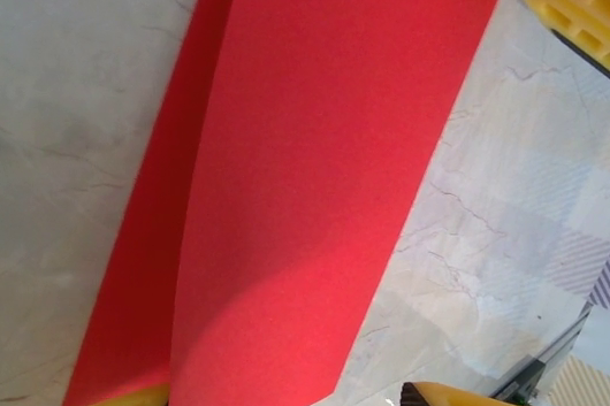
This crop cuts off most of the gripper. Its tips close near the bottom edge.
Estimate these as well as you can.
Query: Along the gripper frame's vertical axis, how far is the red sheet at (347, 51) from where the gripper points?
Result: up: 6.5 centimeters
Query: Distance from the jaw tips to the red sheet at (347, 51) along the approach axis?
Result: approx. 4.4 centimeters
Query: Which way is the red sheet at (347, 51) from the gripper, left or right?
Result: right
